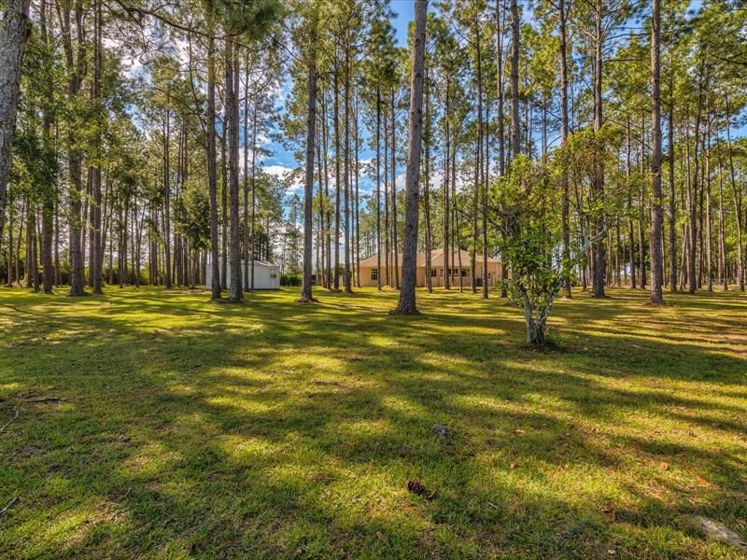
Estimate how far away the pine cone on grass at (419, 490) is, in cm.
189.1
